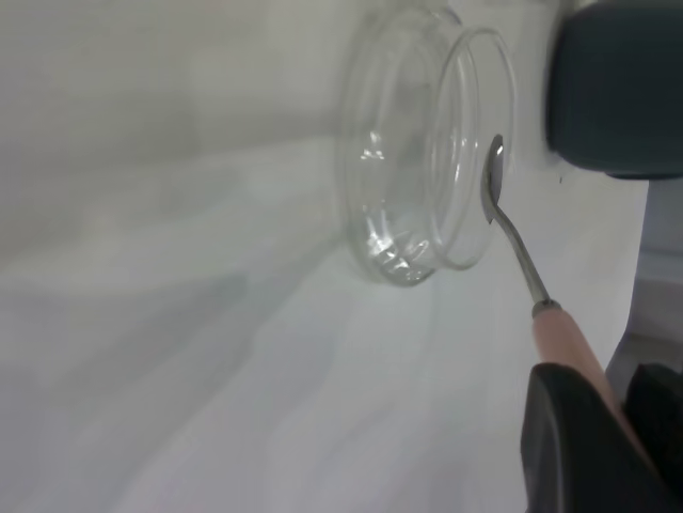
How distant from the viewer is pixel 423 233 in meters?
0.24

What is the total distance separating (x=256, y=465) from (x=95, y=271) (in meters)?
0.08

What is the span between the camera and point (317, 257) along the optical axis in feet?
0.61

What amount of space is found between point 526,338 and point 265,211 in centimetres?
28.9

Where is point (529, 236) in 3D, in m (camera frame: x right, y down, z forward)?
(0.105, -0.016, 0.379)

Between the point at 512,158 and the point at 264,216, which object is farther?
the point at 512,158

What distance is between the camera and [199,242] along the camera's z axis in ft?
0.47

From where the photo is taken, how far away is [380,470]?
0.24 metres

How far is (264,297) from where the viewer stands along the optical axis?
0.545 ft

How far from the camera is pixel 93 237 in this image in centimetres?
11.9

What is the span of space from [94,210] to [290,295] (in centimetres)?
6.8

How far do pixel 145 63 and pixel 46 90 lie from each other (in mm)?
22

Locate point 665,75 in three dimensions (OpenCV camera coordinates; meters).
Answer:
(0.154, -0.092, 0.321)

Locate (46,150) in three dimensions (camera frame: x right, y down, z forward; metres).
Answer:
(-0.050, -0.019, 0.108)

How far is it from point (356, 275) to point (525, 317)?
0.23 m

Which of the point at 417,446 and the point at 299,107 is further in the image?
the point at 417,446

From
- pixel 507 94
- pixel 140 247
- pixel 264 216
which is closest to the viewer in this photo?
pixel 140 247

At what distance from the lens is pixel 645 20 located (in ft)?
1.09

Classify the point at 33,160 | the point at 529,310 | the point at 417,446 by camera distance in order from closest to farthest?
the point at 33,160
the point at 417,446
the point at 529,310

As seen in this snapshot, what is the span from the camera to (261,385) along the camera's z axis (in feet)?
0.56

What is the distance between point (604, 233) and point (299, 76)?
516 millimetres

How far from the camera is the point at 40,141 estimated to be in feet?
0.35
